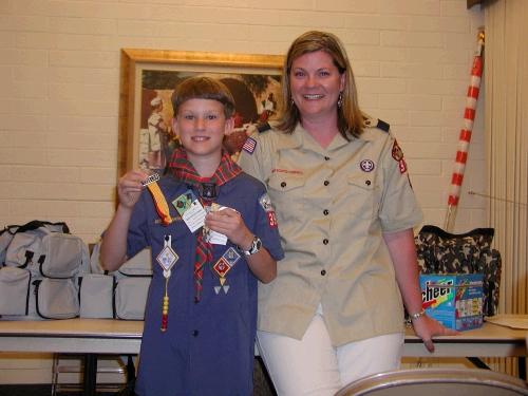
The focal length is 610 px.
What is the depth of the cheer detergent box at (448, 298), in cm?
289.6
